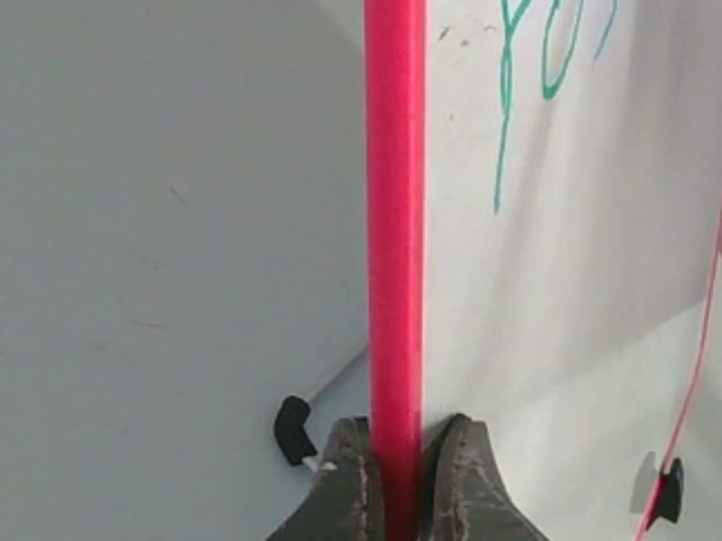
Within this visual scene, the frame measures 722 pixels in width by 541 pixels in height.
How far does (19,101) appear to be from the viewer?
36.5 centimetres

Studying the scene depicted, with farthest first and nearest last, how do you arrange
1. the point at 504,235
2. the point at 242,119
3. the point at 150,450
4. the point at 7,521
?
the point at 242,119 → the point at 150,450 → the point at 7,521 → the point at 504,235

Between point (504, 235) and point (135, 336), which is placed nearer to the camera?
point (504, 235)

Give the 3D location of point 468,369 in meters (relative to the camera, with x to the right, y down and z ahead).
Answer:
(0.017, 0.016, 0.148)

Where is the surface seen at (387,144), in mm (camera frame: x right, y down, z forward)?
(3, -15, 115)

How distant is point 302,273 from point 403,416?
11.18 inches

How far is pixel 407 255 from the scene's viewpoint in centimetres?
12.1

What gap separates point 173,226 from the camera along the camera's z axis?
377mm

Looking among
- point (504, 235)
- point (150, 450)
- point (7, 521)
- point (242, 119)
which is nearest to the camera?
point (504, 235)

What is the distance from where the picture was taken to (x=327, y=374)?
385 millimetres

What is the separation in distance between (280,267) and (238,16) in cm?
16.0

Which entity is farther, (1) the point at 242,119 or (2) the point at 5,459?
(1) the point at 242,119

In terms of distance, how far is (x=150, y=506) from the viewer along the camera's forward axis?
11.70 inches

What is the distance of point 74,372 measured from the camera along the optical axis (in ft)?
1.016

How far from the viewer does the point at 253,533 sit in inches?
12.44

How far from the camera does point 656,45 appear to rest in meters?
0.242

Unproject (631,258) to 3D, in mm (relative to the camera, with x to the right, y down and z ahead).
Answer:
(72, -3, 250)

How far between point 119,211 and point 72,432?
0.098 m

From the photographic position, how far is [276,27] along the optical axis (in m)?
0.516

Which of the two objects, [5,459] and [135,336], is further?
[135,336]

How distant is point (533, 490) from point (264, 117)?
29.7cm

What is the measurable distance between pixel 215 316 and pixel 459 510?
270 millimetres

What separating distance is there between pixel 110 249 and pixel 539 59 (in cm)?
22.6
